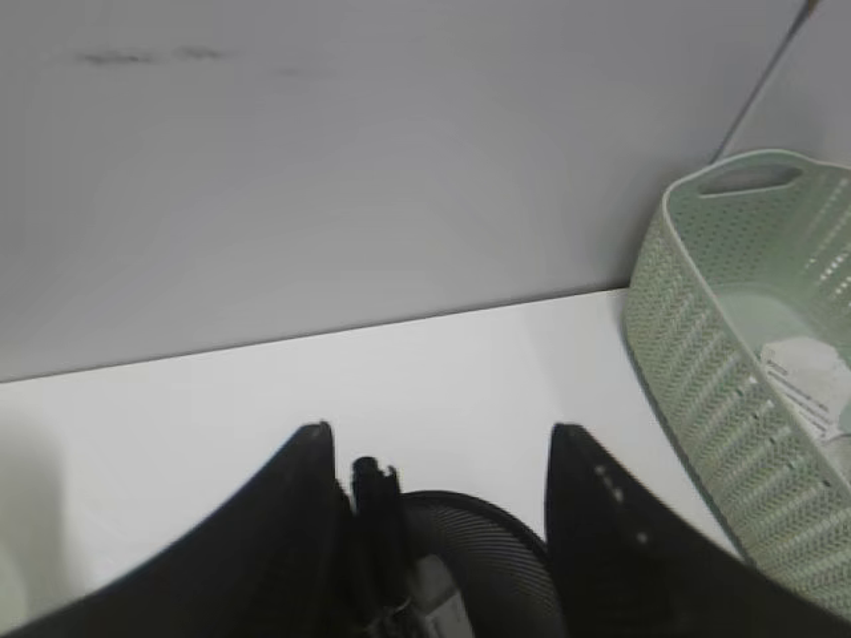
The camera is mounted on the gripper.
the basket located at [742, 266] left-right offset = right: 18 cm
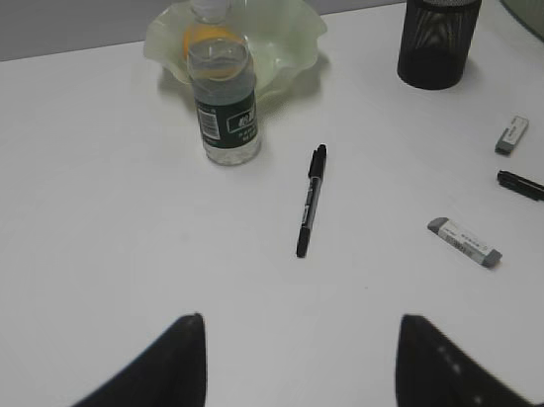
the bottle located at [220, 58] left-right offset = left: 6 cm
